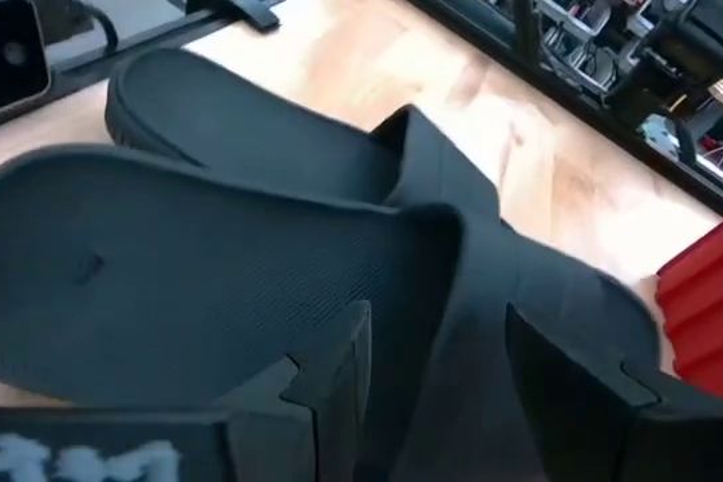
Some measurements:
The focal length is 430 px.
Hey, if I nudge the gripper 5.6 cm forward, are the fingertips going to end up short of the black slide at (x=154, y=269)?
No

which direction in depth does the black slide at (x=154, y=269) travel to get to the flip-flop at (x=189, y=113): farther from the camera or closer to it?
Farther

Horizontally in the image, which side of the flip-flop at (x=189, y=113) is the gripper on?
Right

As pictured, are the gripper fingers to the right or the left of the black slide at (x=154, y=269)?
Right

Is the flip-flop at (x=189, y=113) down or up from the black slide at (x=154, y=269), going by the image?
Up

